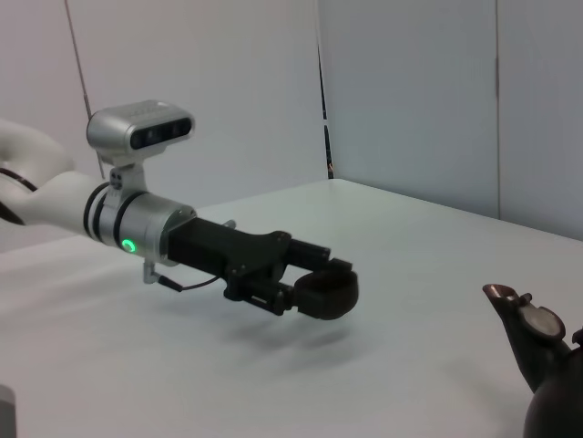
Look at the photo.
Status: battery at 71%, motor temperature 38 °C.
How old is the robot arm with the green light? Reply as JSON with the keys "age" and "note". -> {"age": null, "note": "The photo can't show how old the robot arm is."}
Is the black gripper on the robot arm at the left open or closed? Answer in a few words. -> Closed around a dark object.
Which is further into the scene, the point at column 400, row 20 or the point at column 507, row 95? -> the point at column 400, row 20
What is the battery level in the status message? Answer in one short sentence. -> The battery is at 71%.
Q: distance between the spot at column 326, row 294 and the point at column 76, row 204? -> 23.5cm
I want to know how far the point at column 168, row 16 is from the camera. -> 84.1cm
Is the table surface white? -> Yes, the table surface is white.
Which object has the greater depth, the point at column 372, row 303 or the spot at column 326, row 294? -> the point at column 372, row 303
